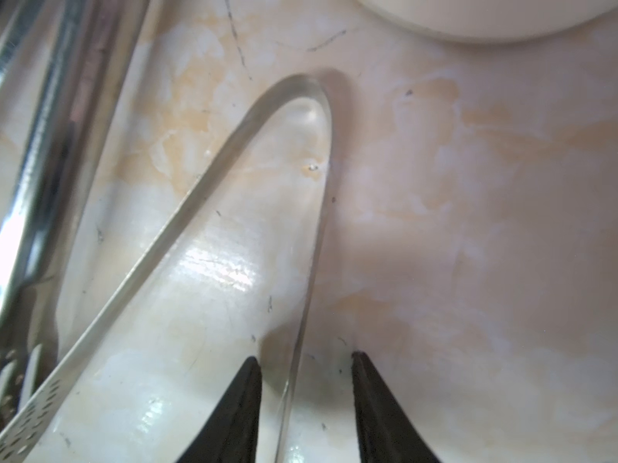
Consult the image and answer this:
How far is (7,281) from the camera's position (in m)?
0.074

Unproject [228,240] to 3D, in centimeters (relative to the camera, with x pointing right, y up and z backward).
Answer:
(-2.9, -0.3, -9.2)

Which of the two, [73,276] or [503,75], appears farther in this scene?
[73,276]

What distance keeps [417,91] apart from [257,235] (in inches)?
2.65

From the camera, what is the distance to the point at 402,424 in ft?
0.216

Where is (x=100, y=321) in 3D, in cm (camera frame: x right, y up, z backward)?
(-8.1, -3.2, -10.1)

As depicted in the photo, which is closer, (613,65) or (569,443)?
(613,65)

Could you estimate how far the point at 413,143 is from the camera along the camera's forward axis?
0.083 m

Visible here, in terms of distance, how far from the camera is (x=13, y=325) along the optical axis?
77mm

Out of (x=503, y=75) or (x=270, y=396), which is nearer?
(x=503, y=75)

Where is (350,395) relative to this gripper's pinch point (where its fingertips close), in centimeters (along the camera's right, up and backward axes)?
(1.6, -1.1, -0.5)

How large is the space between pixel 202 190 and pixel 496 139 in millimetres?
97

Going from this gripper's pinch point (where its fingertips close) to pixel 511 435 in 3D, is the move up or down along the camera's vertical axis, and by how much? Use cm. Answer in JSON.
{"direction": "down", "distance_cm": 2.4}

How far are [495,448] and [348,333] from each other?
0.071 m

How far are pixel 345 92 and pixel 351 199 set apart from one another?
0.031 meters

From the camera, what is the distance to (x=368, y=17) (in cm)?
7.7

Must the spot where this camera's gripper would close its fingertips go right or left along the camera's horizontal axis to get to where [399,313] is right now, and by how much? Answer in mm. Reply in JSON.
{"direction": "right", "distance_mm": 33}

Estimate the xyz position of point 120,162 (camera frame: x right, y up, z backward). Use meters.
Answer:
(-0.066, 0.022, -0.089)

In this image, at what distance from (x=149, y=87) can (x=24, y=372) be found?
0.308 ft

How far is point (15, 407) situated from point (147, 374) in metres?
0.036

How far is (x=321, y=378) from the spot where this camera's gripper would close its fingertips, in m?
0.008

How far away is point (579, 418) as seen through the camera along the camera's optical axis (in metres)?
0.098

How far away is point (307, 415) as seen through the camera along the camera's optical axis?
0.341ft

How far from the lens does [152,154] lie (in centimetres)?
8.8

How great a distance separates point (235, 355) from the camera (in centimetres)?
10.1
